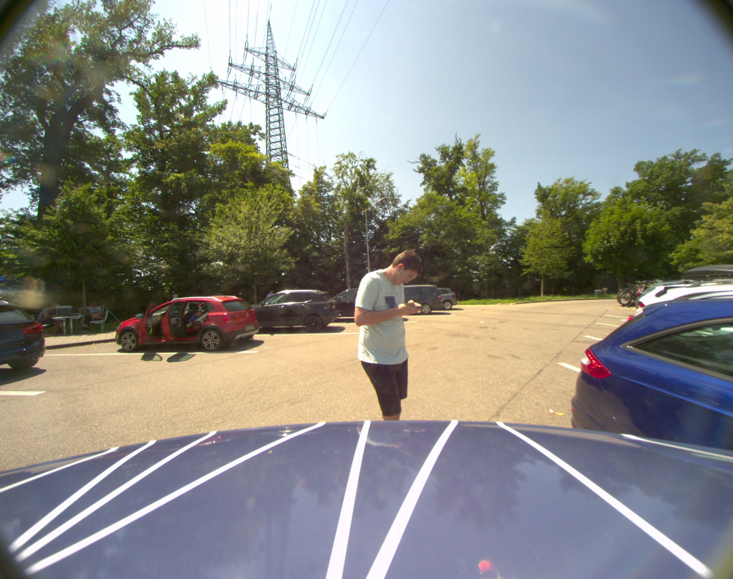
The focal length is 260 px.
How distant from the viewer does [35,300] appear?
58.1ft

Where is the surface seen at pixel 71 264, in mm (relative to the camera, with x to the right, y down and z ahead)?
(-12693, -1204, 11006)

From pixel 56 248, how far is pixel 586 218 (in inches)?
2066

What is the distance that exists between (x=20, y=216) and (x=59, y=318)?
1595 cm

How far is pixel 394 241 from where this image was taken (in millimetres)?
26572

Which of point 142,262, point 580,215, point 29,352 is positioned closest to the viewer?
point 29,352

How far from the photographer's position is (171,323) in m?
6.67

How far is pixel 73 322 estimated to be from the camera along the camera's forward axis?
9.98 m

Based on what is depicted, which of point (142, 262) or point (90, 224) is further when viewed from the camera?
point (142, 262)

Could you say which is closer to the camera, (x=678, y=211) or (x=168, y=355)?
(x=168, y=355)

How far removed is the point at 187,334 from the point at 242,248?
963cm

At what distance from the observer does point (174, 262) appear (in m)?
20.6

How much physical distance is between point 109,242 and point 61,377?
9.81m

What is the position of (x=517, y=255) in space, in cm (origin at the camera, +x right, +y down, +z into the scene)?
(1958, -475, 3365)

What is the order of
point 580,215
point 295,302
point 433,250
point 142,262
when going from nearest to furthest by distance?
point 295,302 → point 142,262 → point 433,250 → point 580,215

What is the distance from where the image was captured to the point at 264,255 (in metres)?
16.3

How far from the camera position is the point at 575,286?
1488 inches

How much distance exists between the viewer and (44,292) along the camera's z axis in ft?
51.1

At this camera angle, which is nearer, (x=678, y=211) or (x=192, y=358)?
(x=192, y=358)

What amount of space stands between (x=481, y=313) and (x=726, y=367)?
15127 mm

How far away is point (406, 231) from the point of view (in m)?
30.6

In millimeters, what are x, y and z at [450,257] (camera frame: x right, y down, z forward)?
(9017, -3744, 28006)

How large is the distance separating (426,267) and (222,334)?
87.8ft
